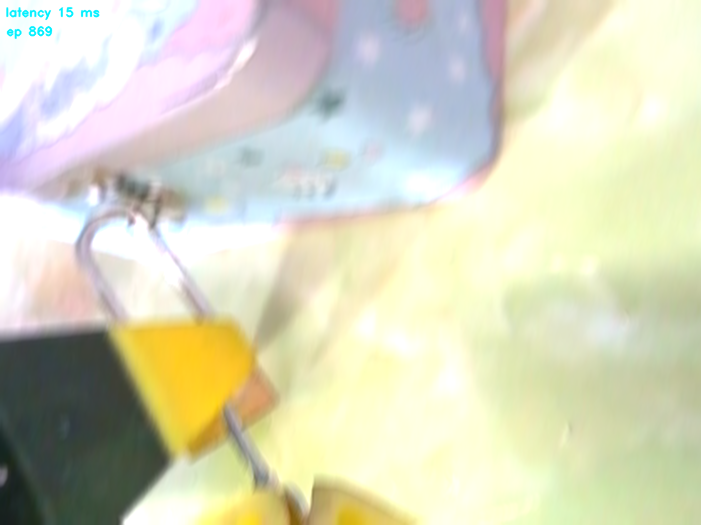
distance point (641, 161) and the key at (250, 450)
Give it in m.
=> 0.114m.
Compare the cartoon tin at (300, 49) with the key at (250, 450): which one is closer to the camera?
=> The cartoon tin.
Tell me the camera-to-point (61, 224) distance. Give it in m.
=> 0.203m.
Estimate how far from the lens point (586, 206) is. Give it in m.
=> 0.141m.
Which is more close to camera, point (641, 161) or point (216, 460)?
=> Point (641, 161).
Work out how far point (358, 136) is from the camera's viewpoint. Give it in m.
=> 0.134m.
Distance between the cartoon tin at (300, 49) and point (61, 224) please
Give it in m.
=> 0.126m.
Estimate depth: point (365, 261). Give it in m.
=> 0.181m.
